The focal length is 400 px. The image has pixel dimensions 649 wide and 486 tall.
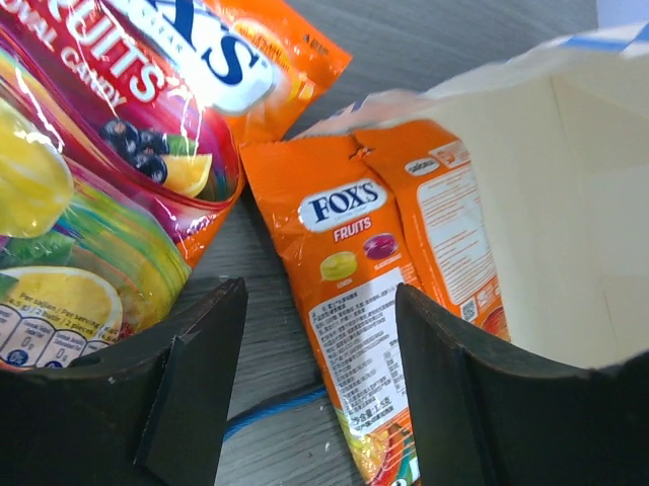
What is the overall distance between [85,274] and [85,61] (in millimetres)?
60

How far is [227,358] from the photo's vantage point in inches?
4.68

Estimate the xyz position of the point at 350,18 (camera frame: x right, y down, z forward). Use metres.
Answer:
(0.013, -0.117, 0.203)

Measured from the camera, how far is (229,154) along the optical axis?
145mm

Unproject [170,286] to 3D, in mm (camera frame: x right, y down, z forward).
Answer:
(-51, 14, 133)

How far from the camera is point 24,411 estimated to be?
4.4cm

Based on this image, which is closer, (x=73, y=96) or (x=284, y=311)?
(x=73, y=96)

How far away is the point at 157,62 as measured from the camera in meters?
0.122

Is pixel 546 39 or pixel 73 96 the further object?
pixel 546 39

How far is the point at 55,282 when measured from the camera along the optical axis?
10.8 centimetres

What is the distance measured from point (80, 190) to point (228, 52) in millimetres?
67

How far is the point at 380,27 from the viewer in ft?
0.711

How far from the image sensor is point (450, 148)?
8.47 inches

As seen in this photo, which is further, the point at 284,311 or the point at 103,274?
the point at 284,311

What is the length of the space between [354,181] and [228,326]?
0.277 ft

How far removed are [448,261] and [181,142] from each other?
5.32 inches

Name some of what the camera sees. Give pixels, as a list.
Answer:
- blue cord (274,410)

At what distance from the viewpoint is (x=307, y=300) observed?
6.17 inches
